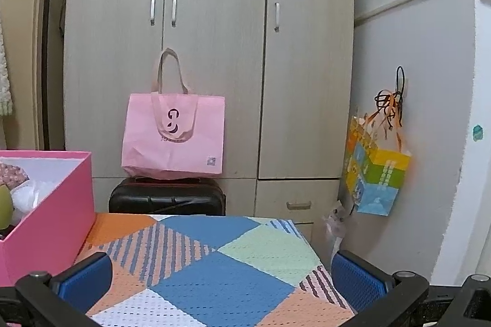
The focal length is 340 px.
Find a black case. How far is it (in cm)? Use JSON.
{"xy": [167, 197], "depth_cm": 101.2}
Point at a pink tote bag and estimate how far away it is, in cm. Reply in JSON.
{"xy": [174, 134], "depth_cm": 105.3}
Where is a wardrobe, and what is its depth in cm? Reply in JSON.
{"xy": [213, 43], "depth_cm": 109.7}
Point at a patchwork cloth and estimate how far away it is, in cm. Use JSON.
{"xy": [226, 272], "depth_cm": 40.0}
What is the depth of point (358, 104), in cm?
118.9
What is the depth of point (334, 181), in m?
1.306
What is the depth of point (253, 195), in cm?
127.8
